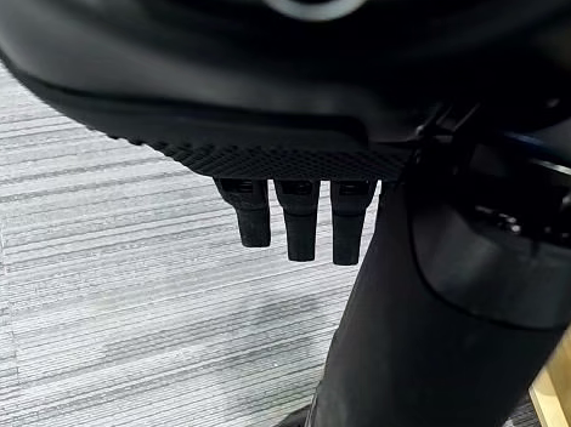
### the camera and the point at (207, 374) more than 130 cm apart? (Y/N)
N

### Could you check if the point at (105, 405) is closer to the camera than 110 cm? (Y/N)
Y

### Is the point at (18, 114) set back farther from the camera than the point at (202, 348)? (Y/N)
Y

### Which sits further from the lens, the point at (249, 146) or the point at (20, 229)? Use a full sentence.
Of the point at (20, 229) and the point at (249, 146), the more distant from the viewpoint is the point at (20, 229).

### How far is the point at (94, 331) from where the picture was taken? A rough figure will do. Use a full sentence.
Seen from the camera, the point at (94, 331) lies at a depth of 55 cm.

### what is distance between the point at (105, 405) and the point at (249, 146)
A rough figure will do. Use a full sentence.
Taking depth into account, the point at (105, 405) and the point at (249, 146) are 58 cm apart.

